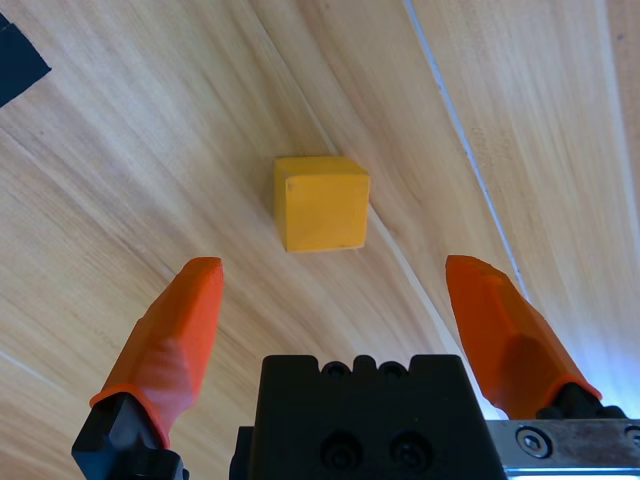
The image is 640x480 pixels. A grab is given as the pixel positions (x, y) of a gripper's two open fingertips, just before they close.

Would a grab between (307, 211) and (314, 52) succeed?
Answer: No

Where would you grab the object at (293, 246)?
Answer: [[292, 117], [315, 258]]

